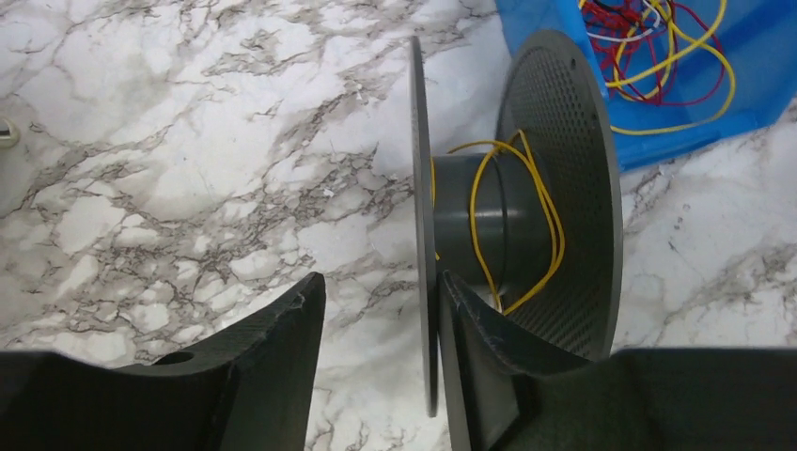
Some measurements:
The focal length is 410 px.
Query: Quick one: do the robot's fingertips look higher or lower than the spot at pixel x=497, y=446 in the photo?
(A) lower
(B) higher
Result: B
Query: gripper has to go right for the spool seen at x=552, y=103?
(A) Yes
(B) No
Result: A
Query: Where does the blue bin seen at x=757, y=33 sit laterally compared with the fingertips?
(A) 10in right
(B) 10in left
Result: A
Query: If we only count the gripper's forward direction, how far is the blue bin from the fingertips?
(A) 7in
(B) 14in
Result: A
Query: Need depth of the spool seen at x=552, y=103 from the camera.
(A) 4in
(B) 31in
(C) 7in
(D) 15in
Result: C
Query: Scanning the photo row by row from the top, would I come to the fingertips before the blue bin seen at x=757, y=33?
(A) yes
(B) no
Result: B
